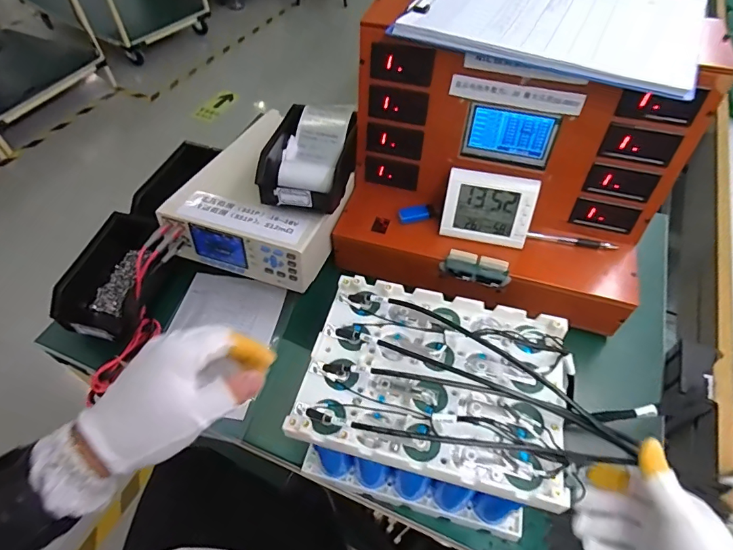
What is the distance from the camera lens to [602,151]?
535mm

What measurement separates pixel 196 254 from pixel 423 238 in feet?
1.05

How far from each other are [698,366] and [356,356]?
1.376 feet

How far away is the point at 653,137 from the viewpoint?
50.8cm

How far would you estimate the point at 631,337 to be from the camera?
67.3 cm

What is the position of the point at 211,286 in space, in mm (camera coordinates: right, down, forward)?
(-238, 18, 675)

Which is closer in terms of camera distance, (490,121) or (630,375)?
(490,121)

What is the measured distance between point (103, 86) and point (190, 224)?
232.7 centimetres

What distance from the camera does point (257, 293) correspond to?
0.68 metres

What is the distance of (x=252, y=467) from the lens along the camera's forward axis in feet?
2.56

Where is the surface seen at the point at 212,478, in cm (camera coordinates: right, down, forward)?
(-25.5, 33.6, 73.1)

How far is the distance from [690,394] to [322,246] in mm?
484

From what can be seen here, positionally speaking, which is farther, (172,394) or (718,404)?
(718,404)

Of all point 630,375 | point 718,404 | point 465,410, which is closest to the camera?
point 465,410

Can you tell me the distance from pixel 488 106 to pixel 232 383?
442 mm

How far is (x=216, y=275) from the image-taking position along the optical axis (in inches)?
27.02

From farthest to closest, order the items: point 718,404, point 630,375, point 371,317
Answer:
1. point 630,375
2. point 718,404
3. point 371,317

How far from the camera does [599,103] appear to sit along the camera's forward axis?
19.78 inches

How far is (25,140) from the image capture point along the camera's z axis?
2.03 m

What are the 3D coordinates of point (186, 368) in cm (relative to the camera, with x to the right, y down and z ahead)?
(-12.8, 6.7, 31.4)

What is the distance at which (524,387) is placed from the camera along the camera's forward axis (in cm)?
41.5

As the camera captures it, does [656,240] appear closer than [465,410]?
No

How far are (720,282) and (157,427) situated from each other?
2.361 ft
